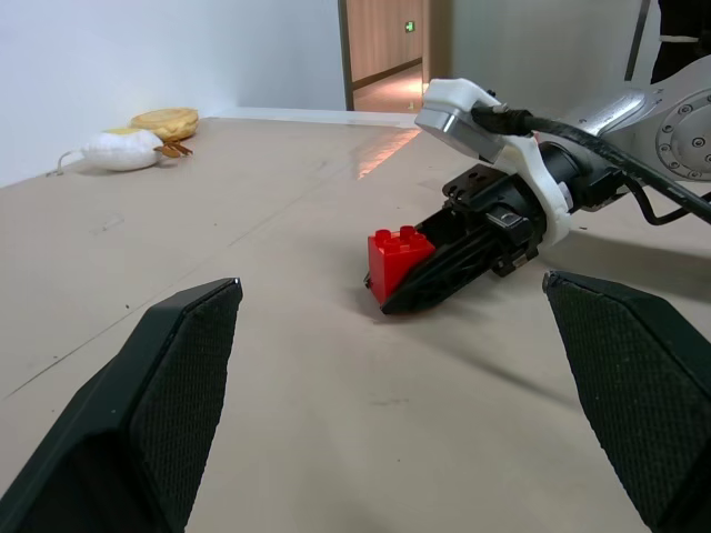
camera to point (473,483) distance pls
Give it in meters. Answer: about 0.165 m
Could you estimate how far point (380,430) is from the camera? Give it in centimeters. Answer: about 19.1 cm
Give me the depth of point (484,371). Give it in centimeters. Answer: about 21.6 cm
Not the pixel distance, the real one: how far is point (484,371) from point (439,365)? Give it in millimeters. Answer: about 23 mm
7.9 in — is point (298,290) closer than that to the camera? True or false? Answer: false
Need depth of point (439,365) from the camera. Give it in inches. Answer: about 8.7 in
